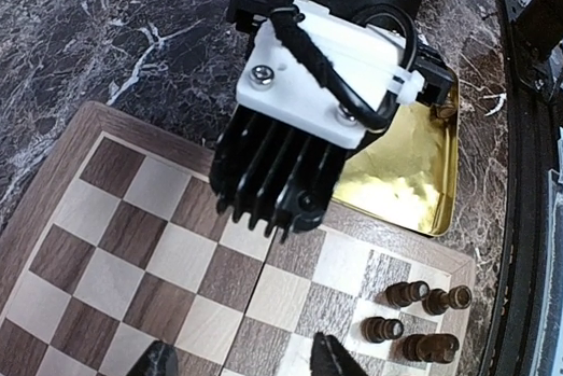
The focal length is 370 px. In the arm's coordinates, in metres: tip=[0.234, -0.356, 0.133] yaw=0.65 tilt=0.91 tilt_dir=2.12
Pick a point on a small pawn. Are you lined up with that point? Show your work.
Small pawn: pixel (402, 294)
Spot straight below the gripper: (222, 347)
Gap right in the picture: about 0.101 m
Gap up in the picture: about 0.022 m
Picture right, in the arm's axes = (cos(yaw), sin(yaw)) = (cos(0.65), sin(0.65)) = (0.796, 0.605)
Picture up, in the arm's axes = (-sin(yaw), cos(yaw)) = (-0.605, 0.796)
Move = gap right * picture right + gap up * picture up = 0.101 * (0.796, 0.605) + 0.022 * (-0.605, 0.796) = (0.067, 0.079) m
Goal = tip + move = (0.234, -0.356) + (0.067, 0.079) = (0.301, -0.277) m
Length of the move = sqrt(0.067^2 + 0.079^2) = 0.104 m
Lined up (within 0.02 m)? 0.104 >= 0.02, so no
